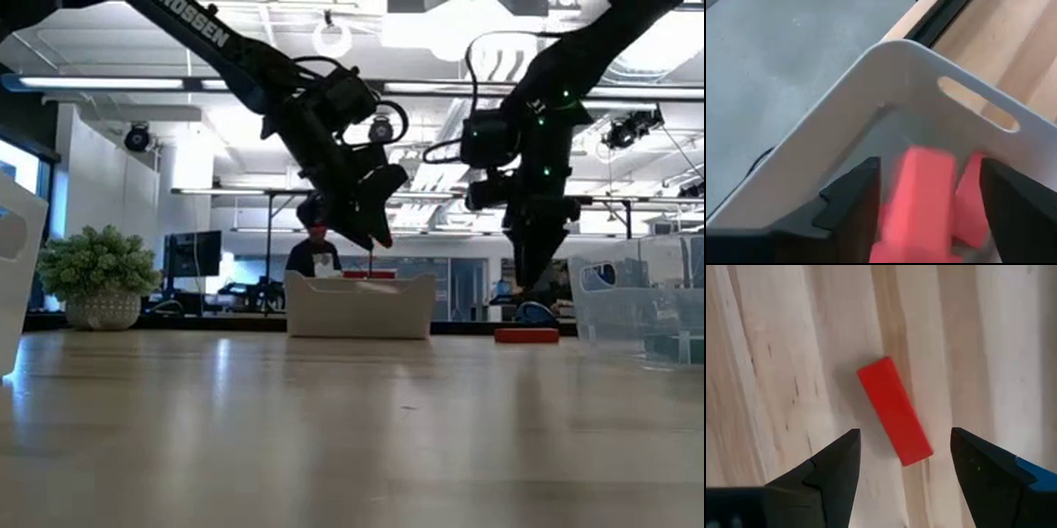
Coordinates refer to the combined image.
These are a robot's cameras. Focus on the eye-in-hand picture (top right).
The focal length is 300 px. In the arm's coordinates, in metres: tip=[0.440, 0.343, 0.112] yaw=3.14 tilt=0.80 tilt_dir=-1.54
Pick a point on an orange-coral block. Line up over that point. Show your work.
Orange-coral block: at (920, 196)
Where the gripper would land: (929, 208)
Offset right in the image: about -0.006 m
Offset up in the image: about 0.007 m
Image right, in the arm's axes = (cos(yaw), sin(yaw)) = (cos(3.14), sin(3.14)) = (-1.000, 0.002)
Image up, in the arm's axes = (-sin(yaw), cos(yaw)) = (-0.002, -1.000)
Move = offset right * image right + offset up * image up = -0.006 * (-1.000, 0.002) + 0.007 * (-0.002, -1.000) = (0.006, -0.007) m
Target = tip + move = (0.440, 0.343) + (0.006, -0.007) = (0.446, 0.336) m
Distance to move = sqrt(0.006^2 + (-0.007)^2) = 0.009 m
Already lined up (within 0.02 m)? 0.009 < 0.02, so yes
